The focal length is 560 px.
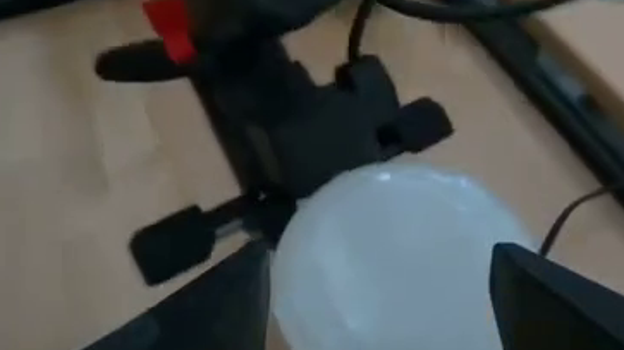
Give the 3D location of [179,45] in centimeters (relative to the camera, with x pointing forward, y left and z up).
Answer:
(25.6, 6.1, 6.0)

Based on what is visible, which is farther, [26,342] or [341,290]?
[26,342]

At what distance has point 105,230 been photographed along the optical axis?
41.0 cm

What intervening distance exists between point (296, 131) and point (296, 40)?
0.292 m

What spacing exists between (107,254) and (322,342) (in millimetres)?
252

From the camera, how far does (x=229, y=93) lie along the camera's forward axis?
0.905ft

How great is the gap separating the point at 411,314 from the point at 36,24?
19.97 inches

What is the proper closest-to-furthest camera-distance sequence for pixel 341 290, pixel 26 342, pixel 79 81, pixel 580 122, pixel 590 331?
pixel 590 331
pixel 341 290
pixel 26 342
pixel 580 122
pixel 79 81

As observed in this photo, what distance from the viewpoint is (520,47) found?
1.585 ft

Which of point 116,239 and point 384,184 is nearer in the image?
point 384,184

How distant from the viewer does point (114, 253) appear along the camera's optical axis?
1.311ft

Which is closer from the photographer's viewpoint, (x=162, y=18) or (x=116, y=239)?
(x=162, y=18)

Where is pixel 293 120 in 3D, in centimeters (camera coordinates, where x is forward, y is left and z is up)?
(25.0, 0.8, 2.4)

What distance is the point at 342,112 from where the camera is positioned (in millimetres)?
257

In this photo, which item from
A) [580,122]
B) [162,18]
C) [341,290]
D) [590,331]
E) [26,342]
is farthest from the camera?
[580,122]

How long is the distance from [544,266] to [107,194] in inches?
15.30

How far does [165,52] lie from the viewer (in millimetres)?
260

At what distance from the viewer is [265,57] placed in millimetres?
268

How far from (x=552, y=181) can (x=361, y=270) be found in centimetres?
27.2

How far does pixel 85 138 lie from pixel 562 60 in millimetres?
427

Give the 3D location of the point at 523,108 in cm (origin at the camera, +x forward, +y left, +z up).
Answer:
(46.1, -17.8, 5.6)

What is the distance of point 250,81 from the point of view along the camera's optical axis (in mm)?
270

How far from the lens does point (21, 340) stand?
365mm
